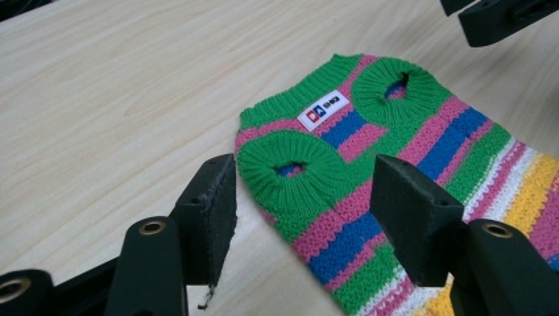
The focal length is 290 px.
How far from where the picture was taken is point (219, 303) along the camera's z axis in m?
0.148

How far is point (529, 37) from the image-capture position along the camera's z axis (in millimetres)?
258

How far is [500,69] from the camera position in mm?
237

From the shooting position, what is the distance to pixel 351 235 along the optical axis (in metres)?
0.156

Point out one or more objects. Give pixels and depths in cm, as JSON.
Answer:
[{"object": "green armhole cuff", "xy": [290, 169], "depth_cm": 18.1}, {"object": "white label", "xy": [322, 109], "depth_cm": 19.9}]

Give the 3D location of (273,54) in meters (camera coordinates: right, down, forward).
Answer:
(-0.004, -0.089, 0.246)

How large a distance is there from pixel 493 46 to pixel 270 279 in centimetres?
27.5

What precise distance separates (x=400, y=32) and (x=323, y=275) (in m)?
0.230

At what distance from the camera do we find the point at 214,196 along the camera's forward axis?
79 mm

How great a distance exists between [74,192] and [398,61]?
248 millimetres

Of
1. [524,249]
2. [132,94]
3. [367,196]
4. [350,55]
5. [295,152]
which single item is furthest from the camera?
[350,55]

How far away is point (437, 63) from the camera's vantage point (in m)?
0.240

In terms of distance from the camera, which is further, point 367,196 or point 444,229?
point 367,196

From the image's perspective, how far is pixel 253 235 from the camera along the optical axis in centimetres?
16.6

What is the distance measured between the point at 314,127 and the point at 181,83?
11.4 cm

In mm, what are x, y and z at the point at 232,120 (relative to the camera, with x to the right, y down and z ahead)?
(-33, -27, 209)

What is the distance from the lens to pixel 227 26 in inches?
10.48

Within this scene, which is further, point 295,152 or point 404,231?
point 295,152
